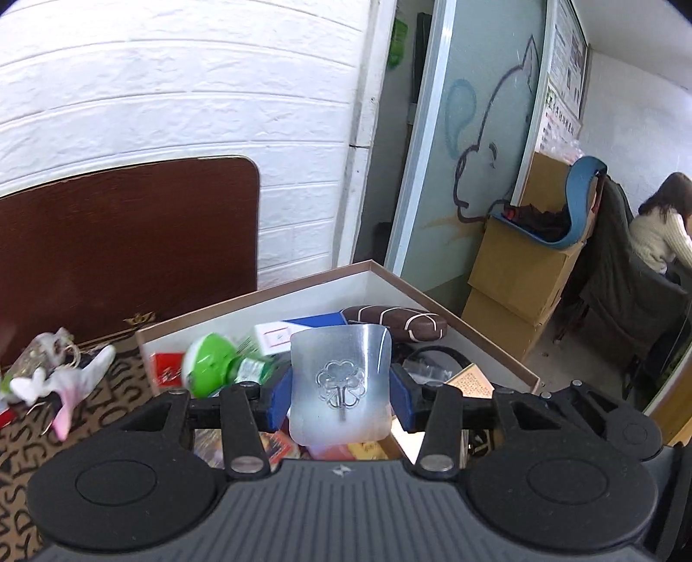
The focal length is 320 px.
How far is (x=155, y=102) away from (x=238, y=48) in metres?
0.138

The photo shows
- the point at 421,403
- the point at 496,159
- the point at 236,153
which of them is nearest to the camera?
the point at 421,403

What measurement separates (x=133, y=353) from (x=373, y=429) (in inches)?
14.53

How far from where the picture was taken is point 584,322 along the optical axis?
1.561 m

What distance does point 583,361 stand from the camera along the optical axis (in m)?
1.259

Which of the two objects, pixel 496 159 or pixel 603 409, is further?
pixel 496 159

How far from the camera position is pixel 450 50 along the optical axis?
0.547 metres

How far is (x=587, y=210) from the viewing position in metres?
0.770

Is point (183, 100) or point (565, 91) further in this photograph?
point (565, 91)

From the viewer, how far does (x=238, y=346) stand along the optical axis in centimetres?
30.8

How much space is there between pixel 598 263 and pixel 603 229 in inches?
6.52

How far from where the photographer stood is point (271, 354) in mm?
286

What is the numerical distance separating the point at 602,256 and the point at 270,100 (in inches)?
58.30

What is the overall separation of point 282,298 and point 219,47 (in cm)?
35.3

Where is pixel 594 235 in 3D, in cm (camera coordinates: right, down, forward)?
(120.4, -27.3, 116.0)

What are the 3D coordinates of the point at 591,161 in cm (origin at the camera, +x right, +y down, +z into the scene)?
(71.3, -37.6, 65.1)

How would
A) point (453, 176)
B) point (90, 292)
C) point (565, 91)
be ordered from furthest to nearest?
point (565, 91)
point (453, 176)
point (90, 292)

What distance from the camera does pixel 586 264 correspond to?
125.1cm

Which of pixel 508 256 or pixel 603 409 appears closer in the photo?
pixel 603 409

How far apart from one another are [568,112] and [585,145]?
48.1 cm

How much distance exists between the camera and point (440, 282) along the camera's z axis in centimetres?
104.6

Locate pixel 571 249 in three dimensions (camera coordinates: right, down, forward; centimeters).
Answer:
(75.9, -14.3, 85.7)

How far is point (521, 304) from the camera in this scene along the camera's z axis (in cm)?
98.2
